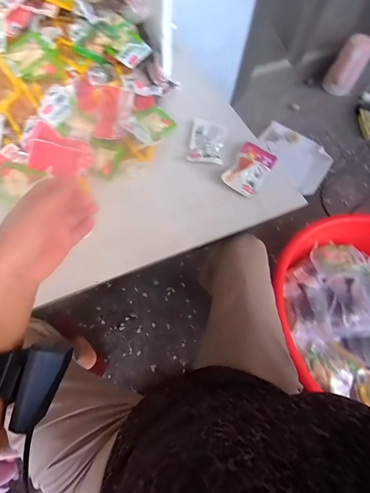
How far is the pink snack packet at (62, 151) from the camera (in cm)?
57.6
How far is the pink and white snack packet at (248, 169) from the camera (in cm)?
58.1
